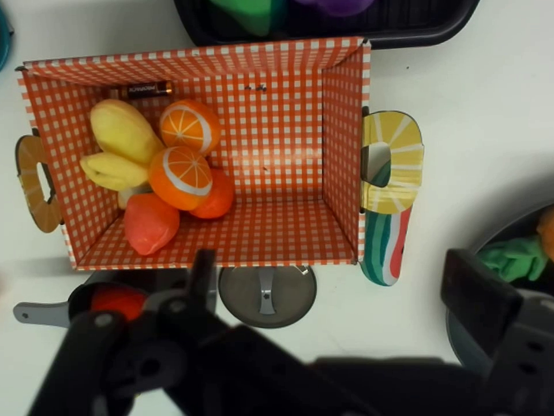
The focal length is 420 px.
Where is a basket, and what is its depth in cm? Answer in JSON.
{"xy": [283, 88], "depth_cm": 40.2}
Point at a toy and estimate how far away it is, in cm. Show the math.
Location: (178, 166)
Edges: (153, 158), (208, 195)
Apparent size = sqrt((208 - 153)^2 + (195 - 158)^2) = 66 px
True size: about 5.5 cm
Depth = focal length * true size / apparent size = 420 * 5.5 / 66 = 35.0 cm
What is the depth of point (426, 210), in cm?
44.0
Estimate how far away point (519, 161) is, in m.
0.41
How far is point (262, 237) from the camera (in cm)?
39.3
